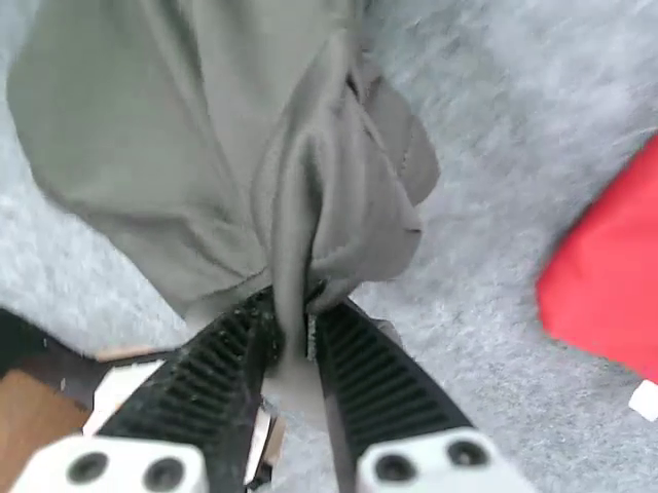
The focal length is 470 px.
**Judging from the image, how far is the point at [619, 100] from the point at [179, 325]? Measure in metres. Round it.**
Close to 0.23 m.

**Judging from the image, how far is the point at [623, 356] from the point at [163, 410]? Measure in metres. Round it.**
Close to 0.20 m.

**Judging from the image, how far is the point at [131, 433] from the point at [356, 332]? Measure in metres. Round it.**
Close to 0.05 m.

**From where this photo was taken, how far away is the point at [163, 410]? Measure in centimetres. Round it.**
Looks like 9 cm.

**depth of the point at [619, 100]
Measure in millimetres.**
The depth is 178 mm.

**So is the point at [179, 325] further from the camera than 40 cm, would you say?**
no

